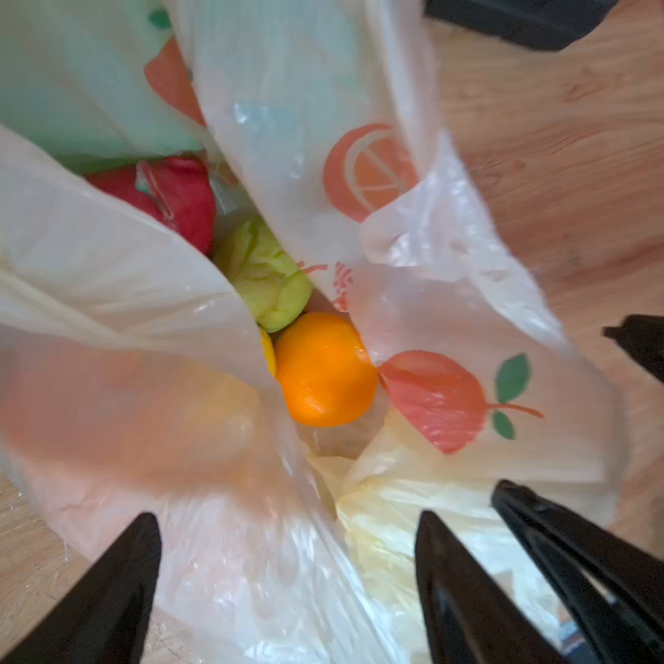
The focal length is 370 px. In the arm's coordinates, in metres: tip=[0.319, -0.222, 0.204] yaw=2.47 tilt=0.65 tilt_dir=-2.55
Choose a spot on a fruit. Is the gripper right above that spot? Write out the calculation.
Fruit: pixel (325, 368)
Spot straight below the gripper: (225, 432)
Offset right in the picture ≈ 0.058 m
Offset up in the picture ≈ 0.042 m
Picture right, in the arm's axes = (cos(yaw), sin(yaw)) = (cos(2.47), sin(2.47)) = (-0.783, 0.622)
Picture up, in the arm's axes = (-sin(yaw), cos(yaw)) = (-0.622, -0.783)
Move = offset right · picture right + offset up · picture up = 0.058 · (-0.783, 0.622) + 0.042 · (-0.622, -0.783) = (-0.072, 0.003) m
Target = tip + move = (0.319, -0.222) + (-0.072, 0.003) = (0.247, -0.219) m
Length of the move = √((-0.072)² + 0.003²) = 0.072 m
Lined up (within 0.02 m)? 0.072 ≥ 0.02, so no
